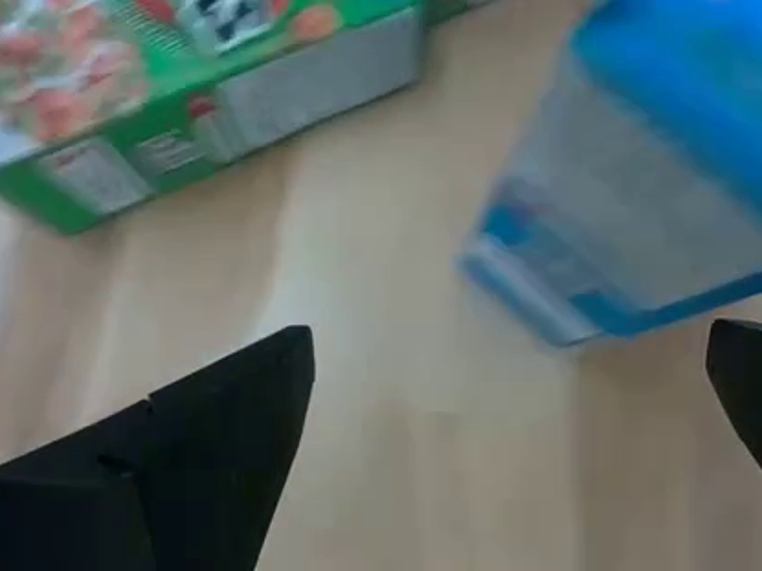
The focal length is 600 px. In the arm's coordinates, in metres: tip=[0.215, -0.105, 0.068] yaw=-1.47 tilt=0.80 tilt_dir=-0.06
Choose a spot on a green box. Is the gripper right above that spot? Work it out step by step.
Green box: pixel (156, 61)
Where the gripper would land: (454, 414)
Gap right in the picture ≈ -0.084 m
Gap up in the picture ≈ 0.077 m
Picture right, in the arm's axes = (cos(yaw), sin(yaw)) = (cos(-1.47), sin(-1.47)) = (0.101, -0.995)
Picture up, in the arm's axes = (-sin(yaw), cos(yaw)) = (0.995, 0.101)
Move = gap right × picture right + gap up × picture up = -0.084 × (0.101, -0.995) + 0.077 × (0.995, 0.101) = (0.068, 0.091) m
Target = tip + move = (0.215, -0.105) + (0.068, 0.091) = (0.283, -0.014) m
Distance to move = √(0.068² + 0.091²) = 0.114 m
Lined up (within 0.02 m)? 0.114 ≥ 0.02, so no
